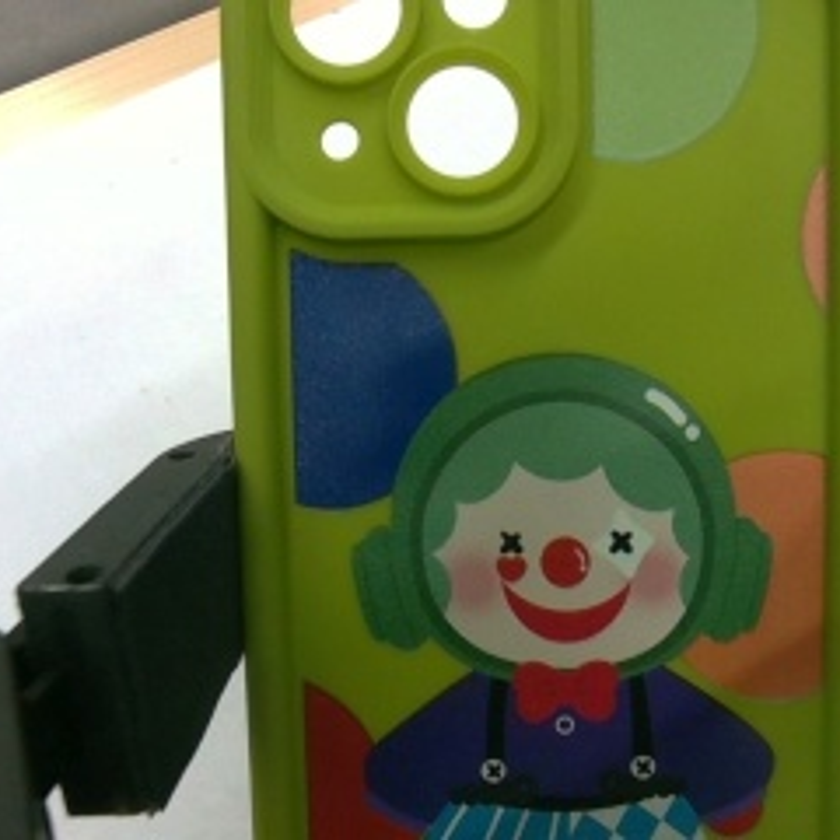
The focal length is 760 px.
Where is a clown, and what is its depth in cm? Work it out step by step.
Pixel: (565, 554)
Edge pixels: (366, 602), (761, 595)
Apparent span = √((761 − 366)² + (602 − 595)²) = 395 px
Real span ≈ 4.3 cm
Distance = focal length × real span ÷ apparent span = 760 × 4.3 ÷ 395 = 8.3 cm
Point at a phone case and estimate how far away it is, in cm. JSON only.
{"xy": [554, 187], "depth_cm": 7.6}
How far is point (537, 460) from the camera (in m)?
0.08
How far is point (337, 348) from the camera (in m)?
0.08
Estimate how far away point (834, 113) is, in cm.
7.7
